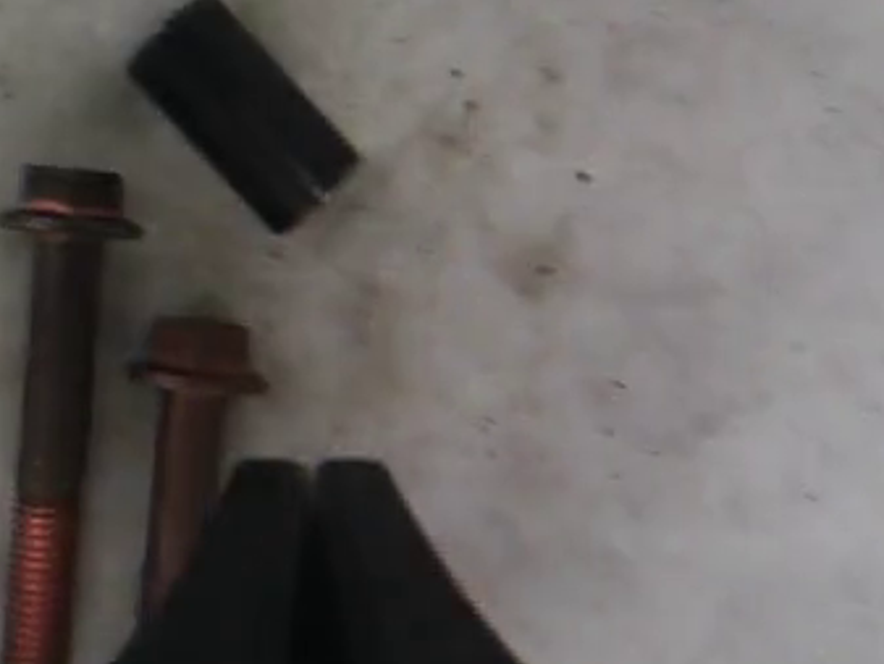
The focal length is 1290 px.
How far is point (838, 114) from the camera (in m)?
0.220
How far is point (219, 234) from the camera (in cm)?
19.8
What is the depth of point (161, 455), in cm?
18.5
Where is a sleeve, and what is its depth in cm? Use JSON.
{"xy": [245, 114], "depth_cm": 18.6}
